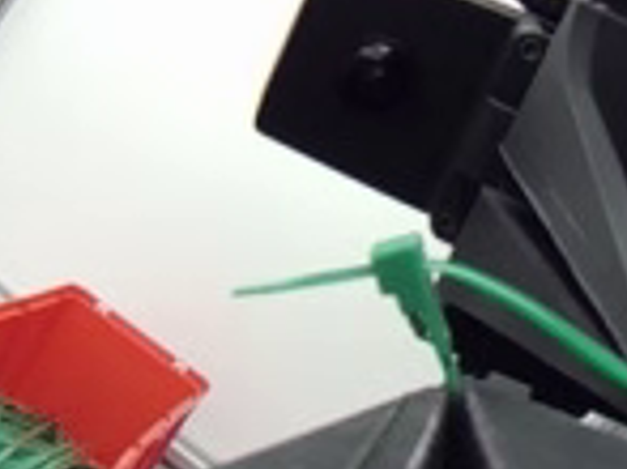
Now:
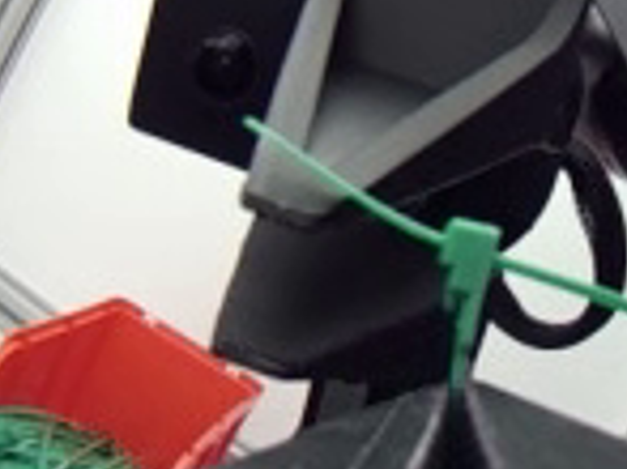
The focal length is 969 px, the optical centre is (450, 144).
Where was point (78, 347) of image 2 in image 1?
[30, 331]
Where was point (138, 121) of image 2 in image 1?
moved
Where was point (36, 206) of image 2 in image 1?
out of view
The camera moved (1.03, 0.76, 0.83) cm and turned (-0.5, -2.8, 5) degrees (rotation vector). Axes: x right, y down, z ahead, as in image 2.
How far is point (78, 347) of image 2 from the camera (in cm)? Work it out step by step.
Same point in image 1: (30, 331)
Lens distortion: too large to triangulate
Depth ~ 66.7 cm
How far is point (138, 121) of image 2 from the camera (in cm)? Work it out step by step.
Same point in image 1: it moved, so can't triangulate
Depth ~ 21.7 cm
